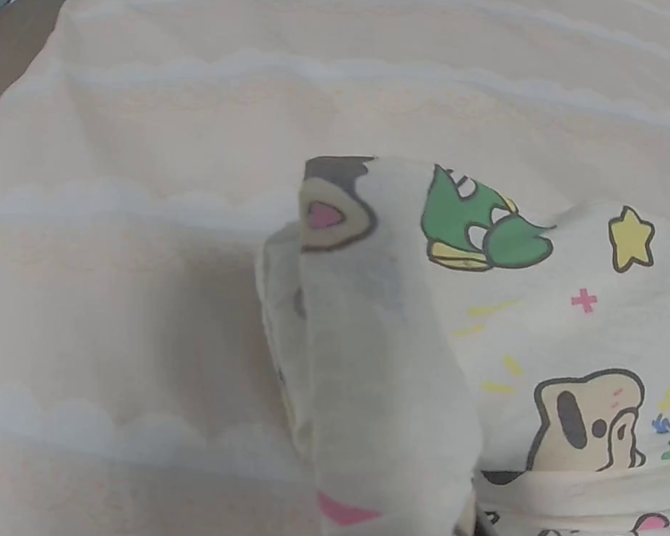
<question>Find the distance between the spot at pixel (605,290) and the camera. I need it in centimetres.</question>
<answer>9.6 centimetres.</answer>
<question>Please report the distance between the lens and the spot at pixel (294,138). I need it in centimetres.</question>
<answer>14.0 centimetres.</answer>
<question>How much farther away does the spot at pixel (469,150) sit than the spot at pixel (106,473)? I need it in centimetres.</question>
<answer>4.0 centimetres.</answer>
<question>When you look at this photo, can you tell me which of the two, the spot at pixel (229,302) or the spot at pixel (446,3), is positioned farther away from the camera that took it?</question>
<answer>The spot at pixel (446,3).</answer>
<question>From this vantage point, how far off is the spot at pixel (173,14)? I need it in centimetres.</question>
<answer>18.6 centimetres.</answer>
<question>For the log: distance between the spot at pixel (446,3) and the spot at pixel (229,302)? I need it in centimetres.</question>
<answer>19.6 centimetres.</answer>
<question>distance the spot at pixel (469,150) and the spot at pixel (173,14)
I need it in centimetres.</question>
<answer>18.4 centimetres.</answer>
